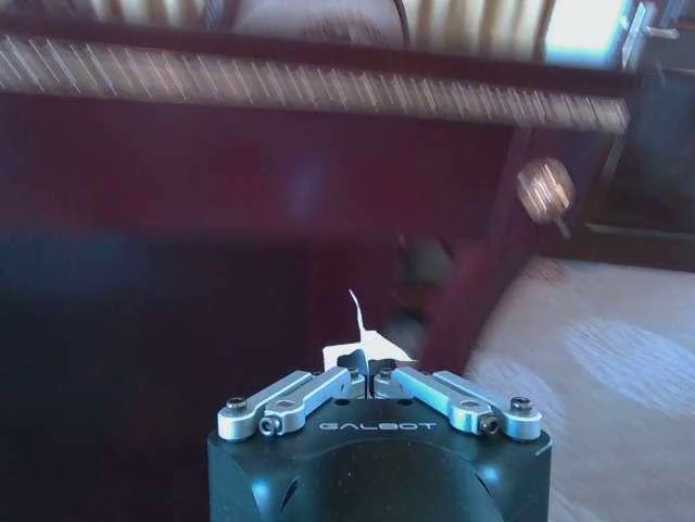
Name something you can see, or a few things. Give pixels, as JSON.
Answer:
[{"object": "white paper scrap", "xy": [367, 340]}]

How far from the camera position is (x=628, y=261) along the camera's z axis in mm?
1765

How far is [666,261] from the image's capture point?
5.775ft

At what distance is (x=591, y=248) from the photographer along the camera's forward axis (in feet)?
5.739
